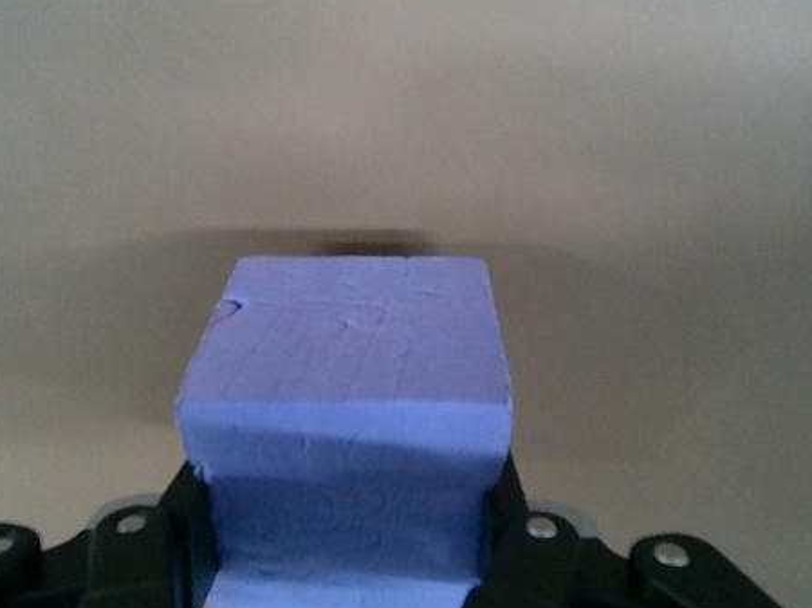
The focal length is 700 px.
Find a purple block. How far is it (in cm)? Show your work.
Position in the image: (343, 403)
Edges: (184, 445), (505, 450)
Size in pixels = √((505 - 184)² + (450 - 445)²) = 321 px
Real size ≈ 5.6 cm
Depth = focal length · real size / size in pixels = 700 · 5.6 / 321 = 12.2 cm
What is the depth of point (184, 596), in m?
0.119
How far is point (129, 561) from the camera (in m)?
0.102
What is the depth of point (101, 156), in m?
0.183
